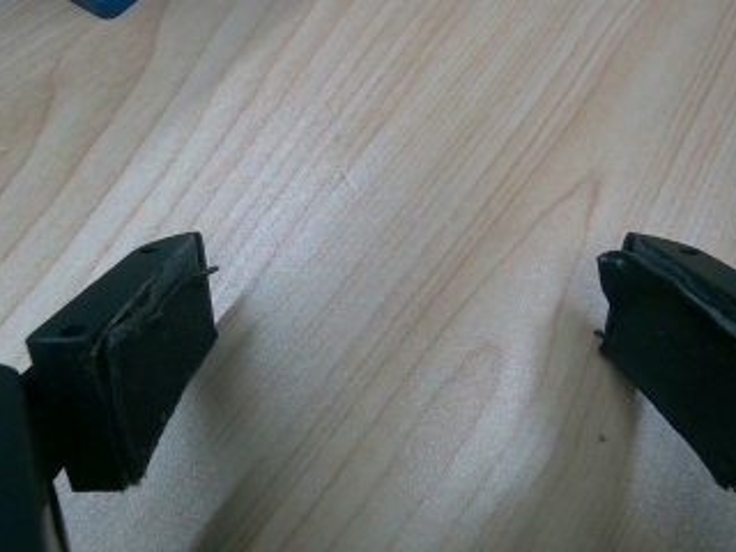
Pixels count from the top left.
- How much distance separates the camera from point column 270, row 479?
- That's 3.6 inches.
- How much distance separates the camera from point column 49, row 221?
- That's 4.4 inches.
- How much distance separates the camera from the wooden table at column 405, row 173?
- That's 4.6 inches.
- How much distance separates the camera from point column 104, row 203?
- That's 4.5 inches.
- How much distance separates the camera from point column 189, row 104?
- That's 5.0 inches.
